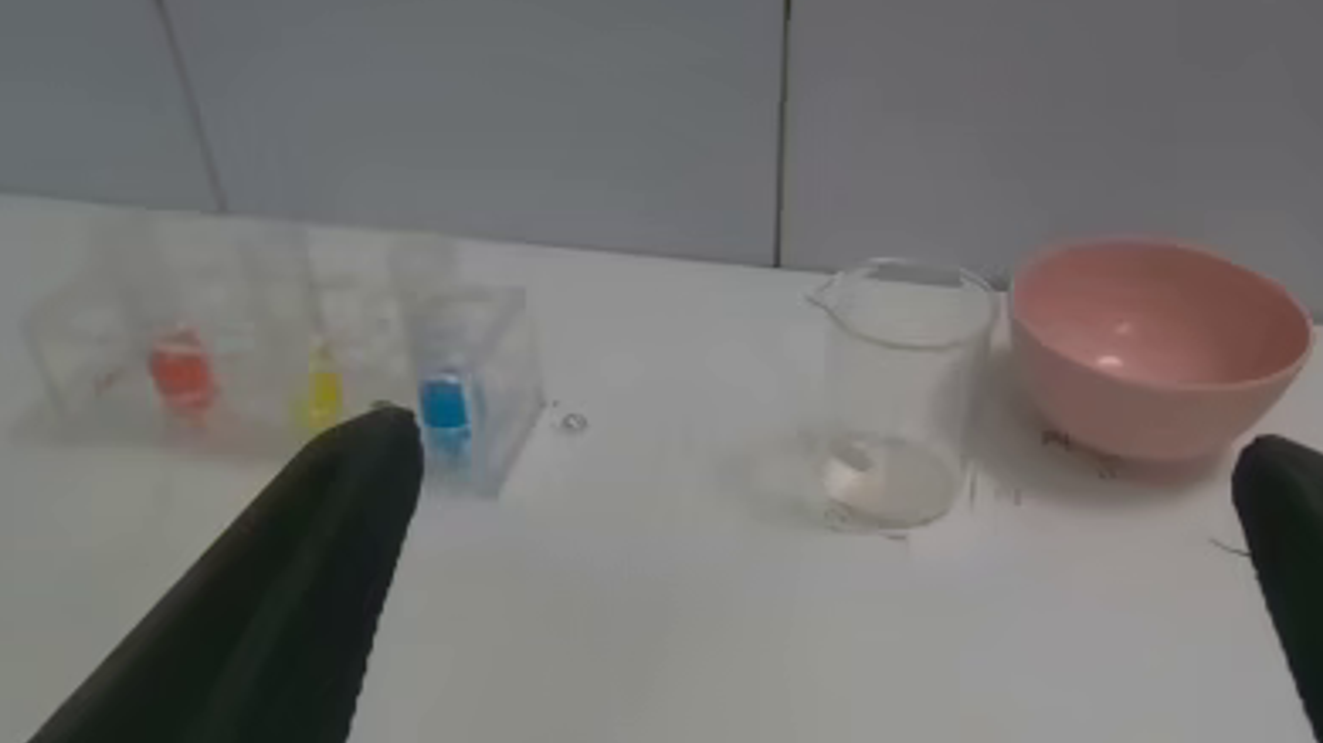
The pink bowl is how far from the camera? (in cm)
That's 61.6 cm.
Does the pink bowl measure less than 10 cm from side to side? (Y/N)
N
